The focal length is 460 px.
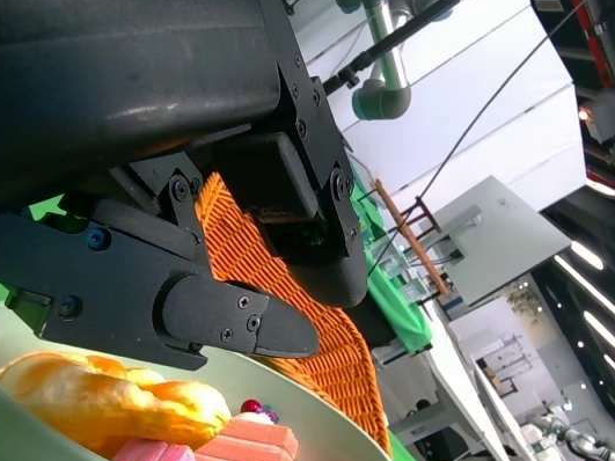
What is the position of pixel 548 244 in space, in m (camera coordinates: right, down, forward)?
(0.728, 0.044, 1.390)

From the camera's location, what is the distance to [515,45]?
1.95 meters

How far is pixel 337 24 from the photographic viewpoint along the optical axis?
177.9cm

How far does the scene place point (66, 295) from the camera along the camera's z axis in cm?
8.1

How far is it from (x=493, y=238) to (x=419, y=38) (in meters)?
0.88

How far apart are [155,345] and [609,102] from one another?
5.19 metres

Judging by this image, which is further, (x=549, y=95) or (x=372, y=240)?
(x=549, y=95)

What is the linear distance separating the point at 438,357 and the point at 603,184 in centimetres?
431.0

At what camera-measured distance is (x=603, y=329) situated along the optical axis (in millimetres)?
5159

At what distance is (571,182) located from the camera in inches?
96.35

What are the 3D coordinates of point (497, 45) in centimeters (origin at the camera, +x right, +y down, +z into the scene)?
(79.7, -77.5, 193.1)

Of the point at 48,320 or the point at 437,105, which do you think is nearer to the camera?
the point at 48,320

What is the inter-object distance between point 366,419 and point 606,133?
4.93 meters

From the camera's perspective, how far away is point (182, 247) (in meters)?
0.11

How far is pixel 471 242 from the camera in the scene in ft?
5.21

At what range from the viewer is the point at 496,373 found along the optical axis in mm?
5298

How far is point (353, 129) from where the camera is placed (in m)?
2.01

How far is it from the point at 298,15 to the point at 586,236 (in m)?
5.12

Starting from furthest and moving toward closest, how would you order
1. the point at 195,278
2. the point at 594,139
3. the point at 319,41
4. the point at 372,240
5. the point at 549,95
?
1. the point at 594,139
2. the point at 549,95
3. the point at 319,41
4. the point at 372,240
5. the point at 195,278

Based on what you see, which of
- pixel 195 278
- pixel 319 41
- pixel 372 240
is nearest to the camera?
pixel 195 278

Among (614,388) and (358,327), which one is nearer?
(358,327)

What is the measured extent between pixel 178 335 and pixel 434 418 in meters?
1.41

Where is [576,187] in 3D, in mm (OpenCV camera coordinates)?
(1443, -233, 2476)
